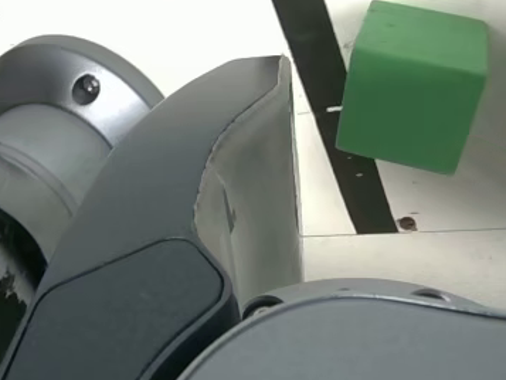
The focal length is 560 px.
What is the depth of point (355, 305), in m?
0.061
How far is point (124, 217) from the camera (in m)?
0.080
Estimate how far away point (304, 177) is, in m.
0.250
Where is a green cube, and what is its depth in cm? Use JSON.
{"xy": [418, 58], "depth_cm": 16.2}
